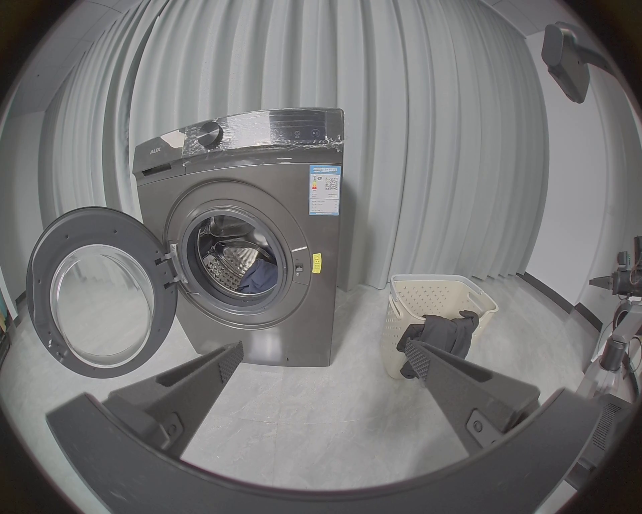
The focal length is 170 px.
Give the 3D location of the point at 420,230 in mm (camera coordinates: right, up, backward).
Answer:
(624, 157, -993)

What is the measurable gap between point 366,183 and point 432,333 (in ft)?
2.62

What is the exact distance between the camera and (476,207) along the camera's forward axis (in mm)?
989

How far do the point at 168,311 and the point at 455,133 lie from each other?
1.60 metres

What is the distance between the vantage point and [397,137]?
78.0cm

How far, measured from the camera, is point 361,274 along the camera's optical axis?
1189mm

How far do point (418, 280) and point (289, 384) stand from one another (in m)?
0.65

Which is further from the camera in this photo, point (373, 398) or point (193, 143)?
point (373, 398)

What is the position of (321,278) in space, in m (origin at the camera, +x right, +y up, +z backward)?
(0.002, -0.059, -0.458)

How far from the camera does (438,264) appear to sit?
1.16 meters

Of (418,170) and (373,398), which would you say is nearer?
(373,398)

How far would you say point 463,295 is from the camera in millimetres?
614

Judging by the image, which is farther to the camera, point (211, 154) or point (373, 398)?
point (373, 398)

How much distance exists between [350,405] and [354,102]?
1.33 m

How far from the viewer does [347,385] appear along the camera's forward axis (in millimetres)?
565

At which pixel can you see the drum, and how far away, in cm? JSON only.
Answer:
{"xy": [231, 258], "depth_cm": 76.3}

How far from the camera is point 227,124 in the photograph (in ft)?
0.99

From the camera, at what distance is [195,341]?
579 mm
